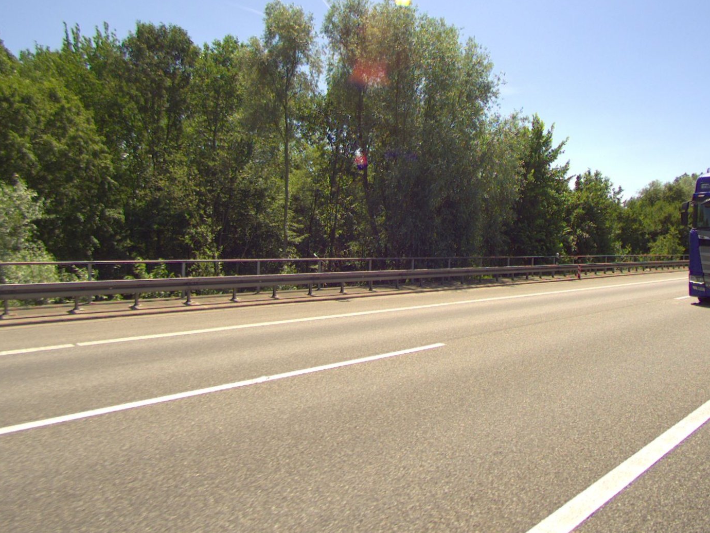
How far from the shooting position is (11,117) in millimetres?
24310

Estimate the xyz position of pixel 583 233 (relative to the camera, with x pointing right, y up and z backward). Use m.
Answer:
(15.68, 2.18, -35.20)

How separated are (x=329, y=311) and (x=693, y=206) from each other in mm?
11140

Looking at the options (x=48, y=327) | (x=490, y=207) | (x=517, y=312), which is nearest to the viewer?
(x=48, y=327)

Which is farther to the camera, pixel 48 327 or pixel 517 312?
pixel 517 312

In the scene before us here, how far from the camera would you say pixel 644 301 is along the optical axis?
14.6 meters

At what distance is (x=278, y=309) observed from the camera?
1274 cm

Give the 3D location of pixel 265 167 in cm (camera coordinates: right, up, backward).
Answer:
(-458, 491, -2611)

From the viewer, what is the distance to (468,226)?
26.4 m

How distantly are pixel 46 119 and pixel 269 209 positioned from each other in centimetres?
1683

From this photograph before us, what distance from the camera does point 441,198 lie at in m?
26.8

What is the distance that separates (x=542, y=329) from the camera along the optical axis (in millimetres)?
9385

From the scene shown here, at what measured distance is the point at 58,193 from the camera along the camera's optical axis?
24.8 m

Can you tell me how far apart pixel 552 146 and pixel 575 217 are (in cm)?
497

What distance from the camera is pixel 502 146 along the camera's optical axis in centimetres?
2522

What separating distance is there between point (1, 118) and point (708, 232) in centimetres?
3282

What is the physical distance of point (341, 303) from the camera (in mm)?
14022

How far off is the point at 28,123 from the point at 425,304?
26329 millimetres

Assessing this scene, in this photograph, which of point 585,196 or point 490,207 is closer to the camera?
point 490,207

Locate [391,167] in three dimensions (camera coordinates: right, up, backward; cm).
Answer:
(180, 466, -2479)

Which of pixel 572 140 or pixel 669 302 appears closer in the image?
pixel 669 302

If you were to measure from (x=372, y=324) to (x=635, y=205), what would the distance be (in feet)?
203

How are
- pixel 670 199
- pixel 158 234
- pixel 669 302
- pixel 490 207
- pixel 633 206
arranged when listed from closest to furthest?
pixel 669 302, pixel 490 207, pixel 158 234, pixel 633 206, pixel 670 199
